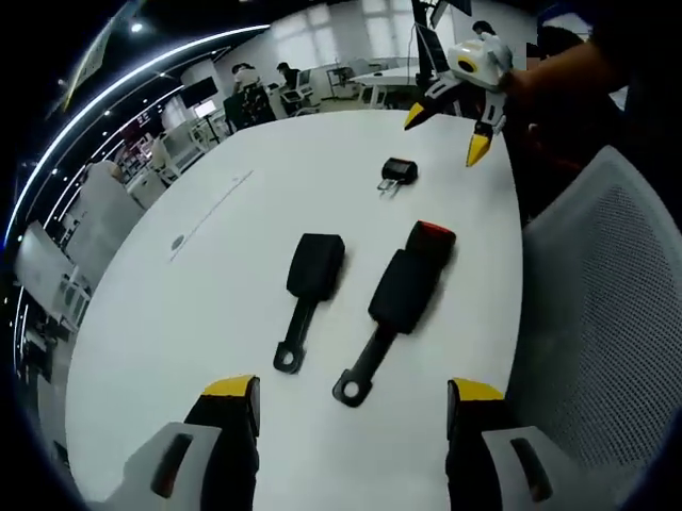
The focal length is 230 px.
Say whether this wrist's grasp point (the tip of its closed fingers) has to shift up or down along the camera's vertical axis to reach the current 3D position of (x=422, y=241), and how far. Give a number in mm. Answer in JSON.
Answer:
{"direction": "up", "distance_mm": 89}

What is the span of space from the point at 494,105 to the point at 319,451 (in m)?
0.447

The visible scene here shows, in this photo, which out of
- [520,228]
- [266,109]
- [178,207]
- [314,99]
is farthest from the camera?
[314,99]

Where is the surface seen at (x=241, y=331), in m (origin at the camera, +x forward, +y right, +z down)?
(0.241, -0.132, 0.074)

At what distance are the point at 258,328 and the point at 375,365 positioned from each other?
0.456 ft

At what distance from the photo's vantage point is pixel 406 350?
201 millimetres

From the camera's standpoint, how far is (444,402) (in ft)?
0.543

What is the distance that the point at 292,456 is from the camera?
0.156 m

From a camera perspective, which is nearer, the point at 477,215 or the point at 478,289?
the point at 478,289

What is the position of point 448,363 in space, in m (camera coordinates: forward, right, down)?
(0.185, 0.090, 0.088)

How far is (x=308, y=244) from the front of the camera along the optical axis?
0.255 meters

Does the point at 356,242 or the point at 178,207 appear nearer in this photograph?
the point at 356,242

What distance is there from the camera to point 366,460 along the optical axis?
14.7cm

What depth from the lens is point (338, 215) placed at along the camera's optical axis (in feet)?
1.046

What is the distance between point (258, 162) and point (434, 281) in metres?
0.516

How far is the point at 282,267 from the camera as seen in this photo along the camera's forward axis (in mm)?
284

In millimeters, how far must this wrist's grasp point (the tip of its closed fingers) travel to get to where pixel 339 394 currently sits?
91

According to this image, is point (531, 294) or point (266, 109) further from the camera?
point (266, 109)

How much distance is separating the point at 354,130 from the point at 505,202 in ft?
1.340

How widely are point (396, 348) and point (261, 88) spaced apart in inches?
126.41

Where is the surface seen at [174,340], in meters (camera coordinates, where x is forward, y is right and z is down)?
(0.249, -0.264, 0.105)

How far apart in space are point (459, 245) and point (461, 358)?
136mm

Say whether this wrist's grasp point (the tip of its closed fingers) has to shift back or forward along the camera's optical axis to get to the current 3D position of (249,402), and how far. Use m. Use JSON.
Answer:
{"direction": "back", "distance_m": 0.037}

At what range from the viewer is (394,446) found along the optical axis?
0.151 metres

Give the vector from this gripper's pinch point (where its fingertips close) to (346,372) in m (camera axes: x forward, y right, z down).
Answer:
(0.081, -0.008, 0.037)

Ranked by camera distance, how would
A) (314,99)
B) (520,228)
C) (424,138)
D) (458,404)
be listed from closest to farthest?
(458,404) < (520,228) < (424,138) < (314,99)

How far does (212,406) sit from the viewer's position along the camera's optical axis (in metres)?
0.068
